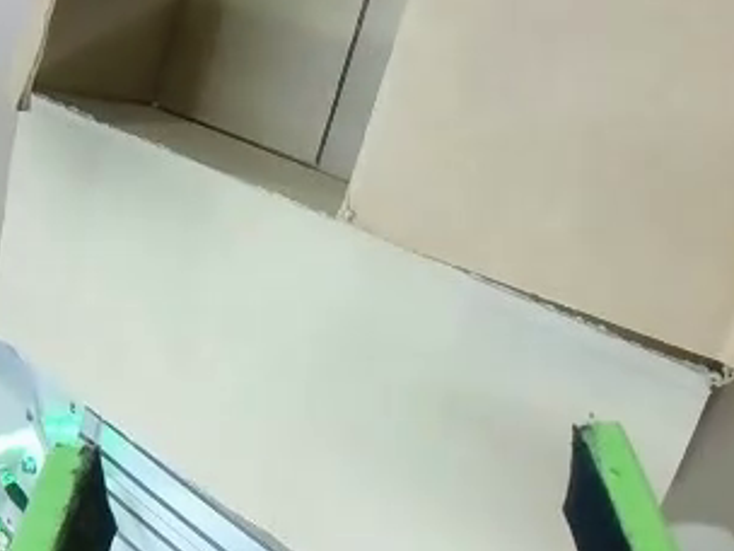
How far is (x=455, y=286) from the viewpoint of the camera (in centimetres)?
28.4

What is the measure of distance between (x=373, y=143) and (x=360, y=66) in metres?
0.18

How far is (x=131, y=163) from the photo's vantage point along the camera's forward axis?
36.2 centimetres

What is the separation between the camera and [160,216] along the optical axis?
353mm

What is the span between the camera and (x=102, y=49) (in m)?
0.44

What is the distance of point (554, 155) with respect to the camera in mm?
234

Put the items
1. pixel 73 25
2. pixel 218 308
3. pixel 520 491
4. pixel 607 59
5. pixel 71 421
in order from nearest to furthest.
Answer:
1. pixel 607 59
2. pixel 520 491
3. pixel 218 308
4. pixel 73 25
5. pixel 71 421

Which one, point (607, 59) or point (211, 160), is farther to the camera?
point (211, 160)

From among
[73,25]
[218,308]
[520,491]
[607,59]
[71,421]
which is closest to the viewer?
[607,59]

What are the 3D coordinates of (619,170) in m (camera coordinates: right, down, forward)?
(0.069, -0.028, 0.230)

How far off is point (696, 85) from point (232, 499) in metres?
0.23

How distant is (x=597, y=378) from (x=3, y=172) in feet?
1.48

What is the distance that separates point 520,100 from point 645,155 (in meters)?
0.04

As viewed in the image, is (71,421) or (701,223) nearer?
(701,223)

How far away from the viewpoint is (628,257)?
0.766 feet

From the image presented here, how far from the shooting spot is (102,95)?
0.45 meters

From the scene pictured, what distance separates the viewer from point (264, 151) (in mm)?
431

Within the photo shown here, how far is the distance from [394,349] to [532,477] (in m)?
0.06

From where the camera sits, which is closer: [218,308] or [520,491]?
[520,491]

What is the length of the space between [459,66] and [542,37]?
0.079ft

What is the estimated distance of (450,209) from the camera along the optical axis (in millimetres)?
242

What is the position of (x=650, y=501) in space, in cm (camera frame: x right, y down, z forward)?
(4.0, 3.2, 11.6)

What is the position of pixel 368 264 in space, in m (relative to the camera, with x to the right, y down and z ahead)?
(0.000, -0.004, 0.301)
